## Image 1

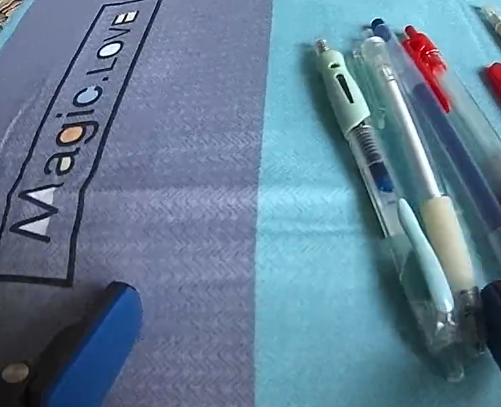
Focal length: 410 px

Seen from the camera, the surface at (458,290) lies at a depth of 0.102 metres.
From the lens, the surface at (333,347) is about 0.105 metres away.
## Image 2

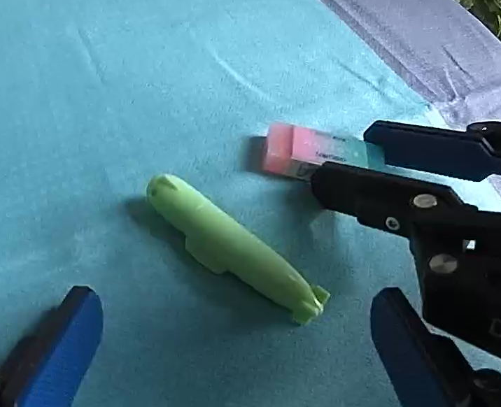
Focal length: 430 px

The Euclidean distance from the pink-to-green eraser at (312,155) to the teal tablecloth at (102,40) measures 0.117 metres.
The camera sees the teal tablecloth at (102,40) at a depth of 0.189 metres.
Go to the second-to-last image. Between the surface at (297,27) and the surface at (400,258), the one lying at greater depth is the surface at (297,27).
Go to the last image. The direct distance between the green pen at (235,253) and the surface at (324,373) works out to 0.046 metres.
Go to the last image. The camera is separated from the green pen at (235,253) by 0.129 metres.
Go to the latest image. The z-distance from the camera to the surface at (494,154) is 0.144 metres.
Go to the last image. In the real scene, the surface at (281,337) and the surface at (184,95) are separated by 0.107 metres, point to point.
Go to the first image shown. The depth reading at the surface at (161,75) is 0.168 metres.
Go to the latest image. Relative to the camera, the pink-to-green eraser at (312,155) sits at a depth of 0.159 metres.
